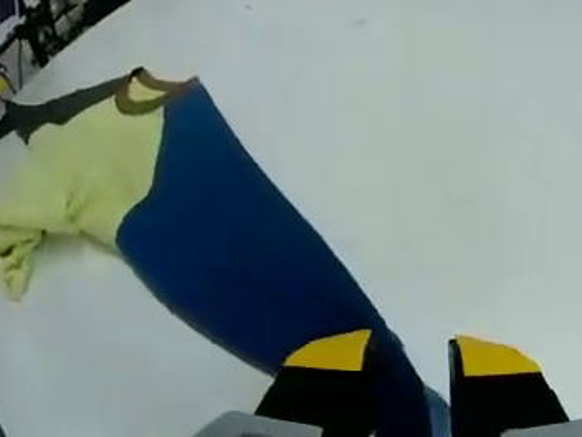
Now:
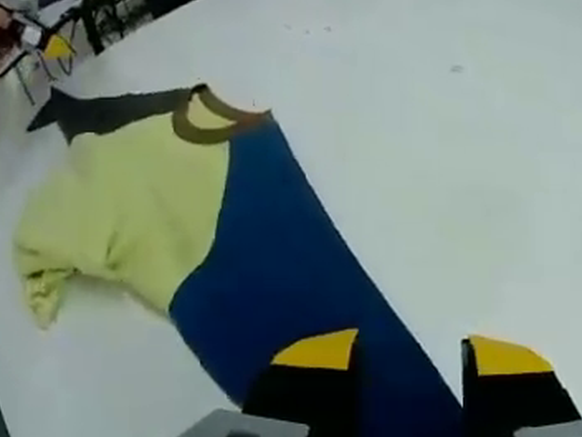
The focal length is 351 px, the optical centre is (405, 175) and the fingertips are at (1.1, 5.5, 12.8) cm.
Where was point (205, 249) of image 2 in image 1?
[146, 188]
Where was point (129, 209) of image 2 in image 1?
[82, 173]
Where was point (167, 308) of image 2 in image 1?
[115, 241]
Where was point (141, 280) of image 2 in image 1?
[95, 227]
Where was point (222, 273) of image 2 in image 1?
[164, 213]
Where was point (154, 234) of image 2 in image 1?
[104, 187]
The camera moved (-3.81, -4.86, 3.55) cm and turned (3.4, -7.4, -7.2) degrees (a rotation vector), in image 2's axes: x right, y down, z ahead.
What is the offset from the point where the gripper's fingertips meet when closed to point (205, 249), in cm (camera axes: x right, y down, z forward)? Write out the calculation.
Match in image 1: (146, 188)
Lens distortion: too large to triangulate
Depth: about 21.1 cm
Right of the camera: about -13.8 cm
Down from the camera: about 5.1 cm
Offset = (right, down, depth) - fingertips = (-13.8, 5.1, 21.1) - (1.1, 5.5, 12.8) = (-14.9, -0.4, 8.3) cm
Would closing now pinch that exact spot? no
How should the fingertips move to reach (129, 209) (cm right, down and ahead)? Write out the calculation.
Match in image 1: (82, 173)
Lens distortion: too large to triangulate
Depth: about 22.7 cm
Right of the camera: about -23.2 cm
Down from the camera: about 2.9 cm
Offset = (right, down, depth) - fingertips = (-23.2, 2.9, 22.7) - (1.1, 5.5, 12.8) = (-24.3, -2.6, 9.9) cm
Would closing now pinch that exact spot? no
